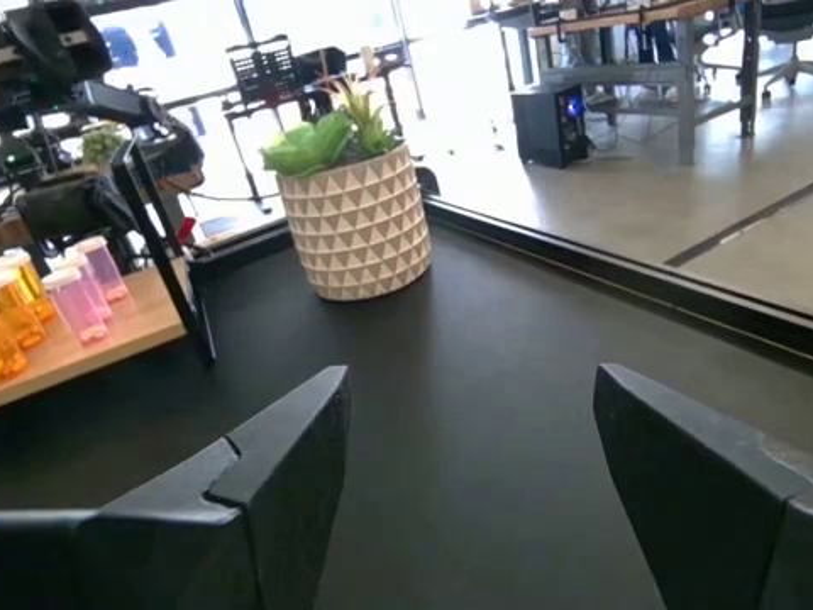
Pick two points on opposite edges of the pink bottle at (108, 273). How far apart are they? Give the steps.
Real size ≈ 6.3 cm
Endpoints: (87, 239), (123, 297)
Size in pixels = sqrt((123 - 87)^2 + (297 - 239)^2) = 68 px
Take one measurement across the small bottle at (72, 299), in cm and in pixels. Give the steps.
Real size ≈ 6.4 cm
Endpoints: (58, 270), (93, 341)
Size in pixels = sqrt((93 - 58)^2 + (341 - 270)^2) = 79 px
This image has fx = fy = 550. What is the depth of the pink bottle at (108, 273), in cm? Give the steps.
Distance = focal length * real size / size in pixels = 550 * 6.3 / 68 = 51.0 cm
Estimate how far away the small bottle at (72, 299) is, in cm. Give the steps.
Distance = focal length * real size / size in pixels = 550 * 6.4 / 79 = 44.6 cm
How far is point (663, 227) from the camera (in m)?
2.334
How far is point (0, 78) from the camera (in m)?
0.451
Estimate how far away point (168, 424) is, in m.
0.409
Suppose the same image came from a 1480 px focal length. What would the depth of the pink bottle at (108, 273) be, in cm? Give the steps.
Distance = focal length * real size / size in pixels = 1480 * 6.3 / 68 = 137.1 cm
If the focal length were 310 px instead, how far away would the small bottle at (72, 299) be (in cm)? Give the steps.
Distance = focal length * real size / size in pixels = 310 * 6.4 / 79 = 25.1 cm
